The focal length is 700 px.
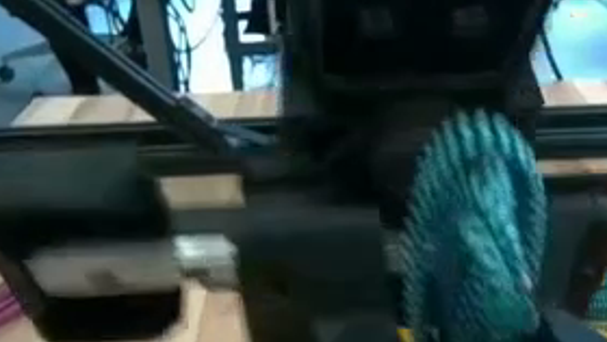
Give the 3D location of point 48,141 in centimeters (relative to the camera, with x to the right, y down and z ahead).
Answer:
(-21.9, -2.4, 66.1)

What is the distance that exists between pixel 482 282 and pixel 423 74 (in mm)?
66

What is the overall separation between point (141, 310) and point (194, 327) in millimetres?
274

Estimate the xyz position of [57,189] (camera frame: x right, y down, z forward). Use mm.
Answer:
(-45, 4, 139)

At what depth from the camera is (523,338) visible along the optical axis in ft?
0.336

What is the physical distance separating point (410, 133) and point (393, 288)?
0.117ft

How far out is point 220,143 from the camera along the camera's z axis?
617 mm

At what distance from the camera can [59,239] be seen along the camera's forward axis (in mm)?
152

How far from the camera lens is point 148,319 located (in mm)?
181

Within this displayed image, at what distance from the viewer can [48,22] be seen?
0.572 meters

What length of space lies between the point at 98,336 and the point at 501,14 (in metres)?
0.120

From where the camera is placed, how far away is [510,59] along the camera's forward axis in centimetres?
14.9

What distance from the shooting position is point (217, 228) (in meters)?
0.160

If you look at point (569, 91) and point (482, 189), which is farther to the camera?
point (569, 91)

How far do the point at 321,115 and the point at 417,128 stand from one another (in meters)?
0.021

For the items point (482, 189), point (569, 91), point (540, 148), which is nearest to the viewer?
point (482, 189)

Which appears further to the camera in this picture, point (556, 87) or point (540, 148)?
point (556, 87)

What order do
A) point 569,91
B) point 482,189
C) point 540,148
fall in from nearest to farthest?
point 482,189 → point 540,148 → point 569,91

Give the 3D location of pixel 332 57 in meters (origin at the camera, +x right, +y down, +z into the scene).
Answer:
(0.007, -0.023, 0.148)

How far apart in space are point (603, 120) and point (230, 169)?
1.124ft

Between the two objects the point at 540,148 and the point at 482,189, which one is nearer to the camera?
the point at 482,189

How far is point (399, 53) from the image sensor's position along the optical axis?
0.483ft

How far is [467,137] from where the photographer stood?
0.107 meters
